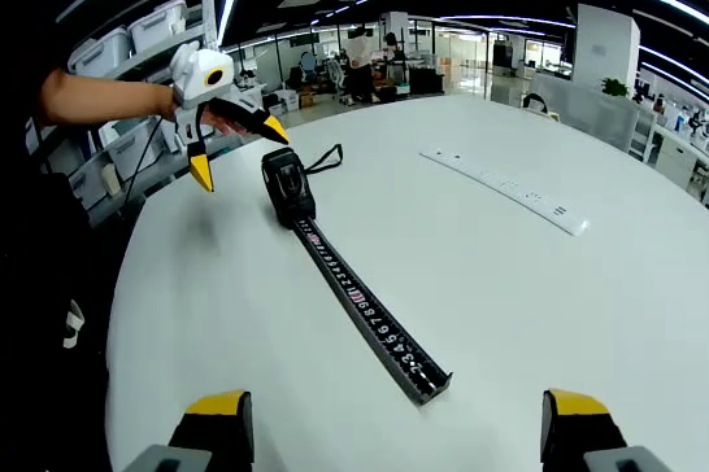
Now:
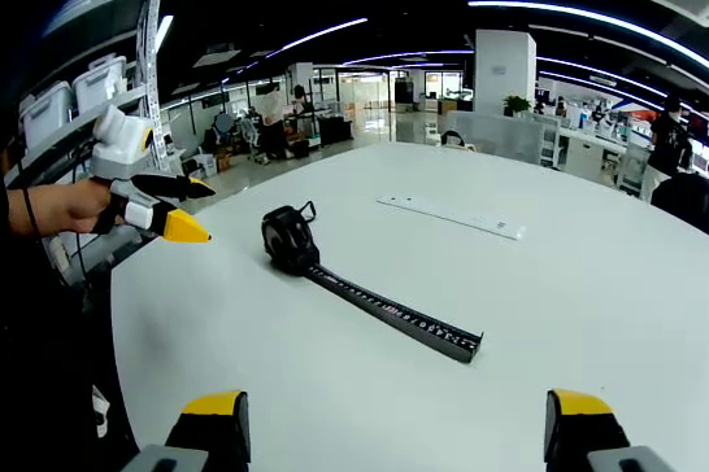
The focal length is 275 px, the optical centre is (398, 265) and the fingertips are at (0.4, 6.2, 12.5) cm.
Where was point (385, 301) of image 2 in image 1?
[356, 282]
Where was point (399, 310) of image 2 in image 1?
[365, 299]
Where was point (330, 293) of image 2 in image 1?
[308, 256]
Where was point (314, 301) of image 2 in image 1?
[288, 262]
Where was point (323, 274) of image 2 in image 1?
[311, 231]
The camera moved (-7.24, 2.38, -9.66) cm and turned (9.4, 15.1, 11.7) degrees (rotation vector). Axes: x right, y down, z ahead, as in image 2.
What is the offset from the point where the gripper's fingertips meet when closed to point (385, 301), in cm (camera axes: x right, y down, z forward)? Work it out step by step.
Match in image 1: (356, 282)
Lens distortion: small
Without the rotation = (356, 282) rotated by (-9.4, -15.1, -11.7) degrees = (285, 348)
Disparity in x = 285 - 385 = -100 px
Pixels from centre = 285 - 398 = -113 px
Depth = (focal length × move right - pixels from centre × move ahead) / disparity = (275 × (-7.24) - (-113) × (-9.66)) / (-100) = (-1991 - 1091.58) / (-100) = -3082.58 / (-100) = 30.8 cm
Right of the camera ≈ -1.6 cm
Down from the camera ≈ 4.1 cm
From the fingertips = (right, down, depth) - fingertips = (-1.6, 4.1, 30.8) - (0.4, 6.2, 12.5) = (-2.0, -2.1, 18.3) cm
Between the fingers? no
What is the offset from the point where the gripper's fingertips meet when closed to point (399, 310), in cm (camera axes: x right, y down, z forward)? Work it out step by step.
Match in image 1: (365, 299)
Lens distortion: small
Without the rotation = (365, 299) rotated by (-9.4, -15.1, -11.7) degrees = (298, 365)
Disparity in x = 298 - 399 = -101 px
Pixels from centre = 298 - 398 = -100 px
Depth = (focal length × move right - pixels from centre × move ahead) / disparity = (275 × (-7.24) - (-100) × (-9.66)) / (-101) = (-1991 - 966) / (-101) = -2957 / (-101) = 29.3 cm
Right of the camera = (x - centre x) × depth / focal length = (399 - 398) × 29.3 / 275 = 0.1 cm
Down from the camera = (y - centre y) × depth / focal length = (310 - 265) × 29.3 / 275 = 4.8 cm
From the fingertips = (right, down, depth) - fingertips = (0.1, 4.8, 29.3) - (0.4, 6.2, 12.5) = (-0.3, -1.4, 16.8) cm
Between the fingers? no
